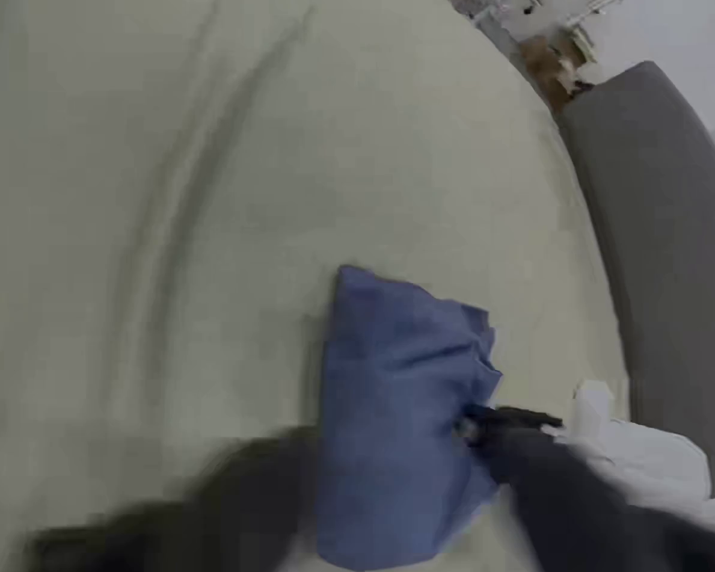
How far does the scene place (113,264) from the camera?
18.0cm

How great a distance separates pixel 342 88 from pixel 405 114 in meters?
0.102

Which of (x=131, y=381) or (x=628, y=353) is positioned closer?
(x=131, y=381)

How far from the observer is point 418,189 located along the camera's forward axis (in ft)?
1.262

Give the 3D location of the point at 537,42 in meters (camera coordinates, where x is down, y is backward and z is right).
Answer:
(-4.167, -4.246, 2.843)

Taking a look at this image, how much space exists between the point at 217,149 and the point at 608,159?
4.000ft

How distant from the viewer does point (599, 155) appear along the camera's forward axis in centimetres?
94.6

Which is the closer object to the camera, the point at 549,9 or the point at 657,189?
the point at 657,189

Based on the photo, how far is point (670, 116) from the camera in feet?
2.334

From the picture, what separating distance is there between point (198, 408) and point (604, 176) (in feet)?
4.135

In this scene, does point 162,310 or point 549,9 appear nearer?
point 162,310

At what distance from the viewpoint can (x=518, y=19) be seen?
4417 millimetres

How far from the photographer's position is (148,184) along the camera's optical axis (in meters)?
0.208

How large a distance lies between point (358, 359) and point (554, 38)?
6.915 meters

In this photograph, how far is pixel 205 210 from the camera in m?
0.229

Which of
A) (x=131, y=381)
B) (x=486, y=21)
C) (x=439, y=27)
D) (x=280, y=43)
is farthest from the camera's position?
(x=486, y=21)

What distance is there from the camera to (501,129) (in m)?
0.643

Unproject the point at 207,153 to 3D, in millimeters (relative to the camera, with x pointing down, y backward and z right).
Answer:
(-102, -242, -120)

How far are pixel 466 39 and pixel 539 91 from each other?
182.96 inches

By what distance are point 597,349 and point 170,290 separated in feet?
2.515

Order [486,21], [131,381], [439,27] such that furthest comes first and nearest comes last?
[486,21] → [439,27] → [131,381]

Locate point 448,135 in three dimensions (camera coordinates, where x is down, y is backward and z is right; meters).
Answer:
(-0.232, -0.479, 0.133)

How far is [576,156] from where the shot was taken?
1.029 metres
